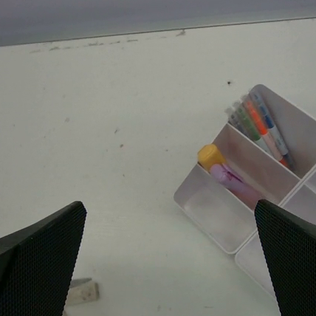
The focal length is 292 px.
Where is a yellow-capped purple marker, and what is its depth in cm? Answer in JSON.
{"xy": [226, 172], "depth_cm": 29.5}
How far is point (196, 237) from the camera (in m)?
0.386
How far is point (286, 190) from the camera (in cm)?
32.3
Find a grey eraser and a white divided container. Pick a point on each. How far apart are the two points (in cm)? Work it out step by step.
Grey eraser: at (82, 292), depth: about 38.0 cm
White divided container: at (215, 213), depth: about 38.7 cm
Offset in the image plane: about 20.4 cm
Depth offset = 38.7 - 38.0 = 0.7 cm
Distance = sqrt(offset in the image plane^2 + depth offset^2) = sqrt(20.4^2 + 0.7^2) = 20.4 cm
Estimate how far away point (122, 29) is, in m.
0.514
